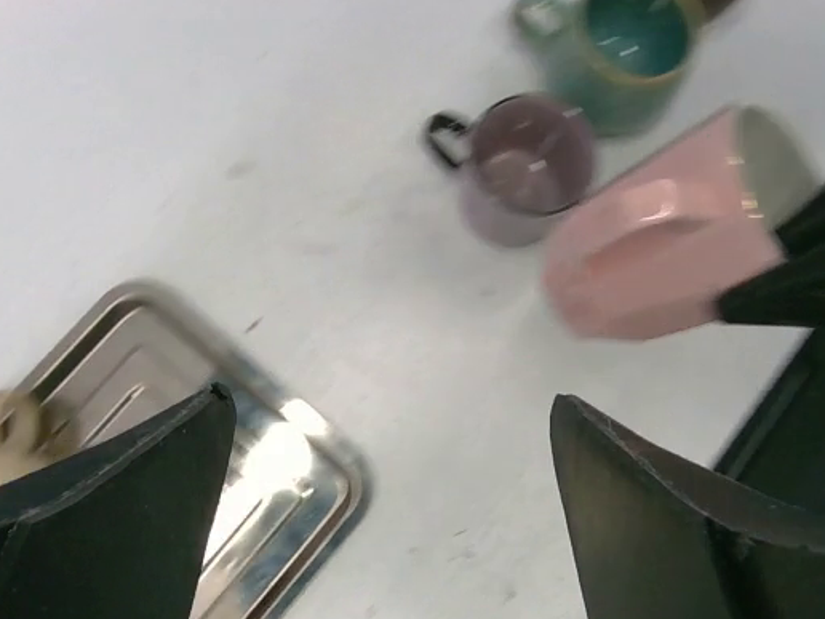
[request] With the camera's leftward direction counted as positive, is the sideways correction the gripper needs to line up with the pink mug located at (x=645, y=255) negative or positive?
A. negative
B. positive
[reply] A
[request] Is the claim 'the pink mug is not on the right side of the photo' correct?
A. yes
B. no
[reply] B
